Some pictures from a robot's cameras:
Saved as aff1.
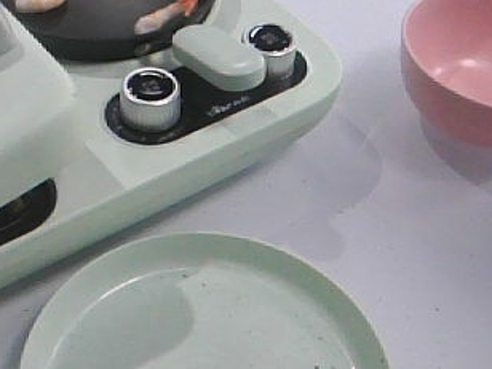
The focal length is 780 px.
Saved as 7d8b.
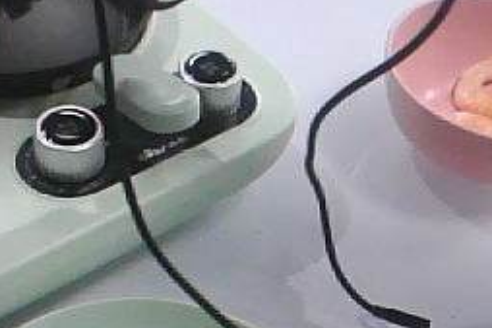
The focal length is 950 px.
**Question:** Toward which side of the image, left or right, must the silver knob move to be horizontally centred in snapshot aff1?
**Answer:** right

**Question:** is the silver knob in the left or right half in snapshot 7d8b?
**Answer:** left

